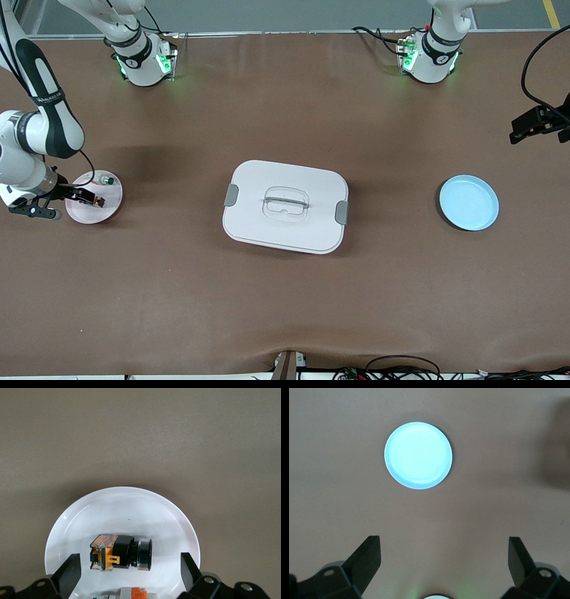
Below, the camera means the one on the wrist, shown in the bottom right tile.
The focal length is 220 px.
To fit around the light blue plate at pixel <418, 455>, the fingers should spread nineteen centimetres.
The image puts the light blue plate at pixel <418, 455> at a depth of sixty-one centimetres.
